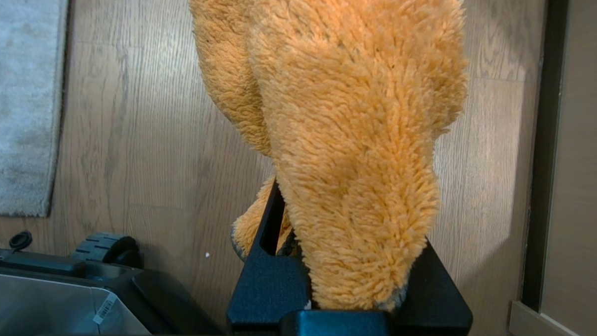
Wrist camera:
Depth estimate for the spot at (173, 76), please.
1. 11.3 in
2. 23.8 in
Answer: 2
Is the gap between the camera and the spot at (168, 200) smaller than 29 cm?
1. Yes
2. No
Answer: 2
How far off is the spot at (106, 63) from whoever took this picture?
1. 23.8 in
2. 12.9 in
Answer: 1
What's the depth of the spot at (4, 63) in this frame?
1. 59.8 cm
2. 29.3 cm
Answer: 1
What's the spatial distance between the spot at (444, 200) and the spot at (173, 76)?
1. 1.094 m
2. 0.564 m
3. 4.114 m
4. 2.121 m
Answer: 2
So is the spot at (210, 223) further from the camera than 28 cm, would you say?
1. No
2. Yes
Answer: 2
